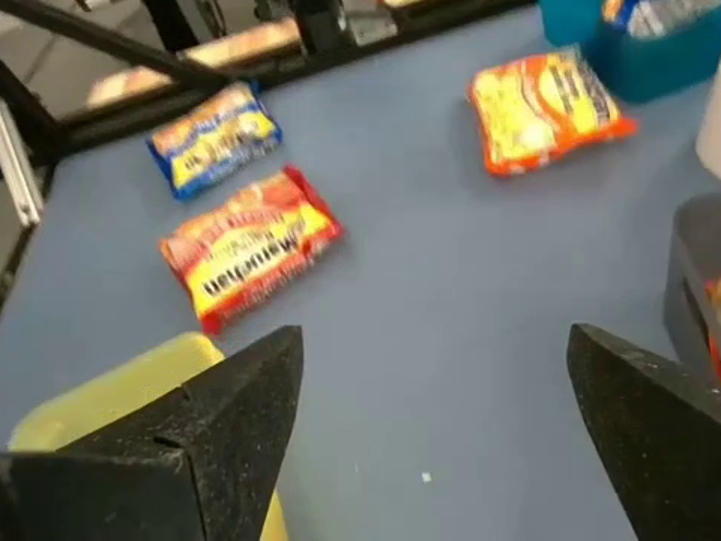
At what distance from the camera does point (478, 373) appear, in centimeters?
About 30.8 cm from the camera.
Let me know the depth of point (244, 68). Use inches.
Somewhere near 23.8 in.
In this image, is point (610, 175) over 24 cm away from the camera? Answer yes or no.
Yes
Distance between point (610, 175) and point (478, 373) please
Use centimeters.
Roughly 19.9 cm.
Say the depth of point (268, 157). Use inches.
Roughly 20.3 in.
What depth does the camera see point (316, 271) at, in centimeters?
Around 40.2 cm.
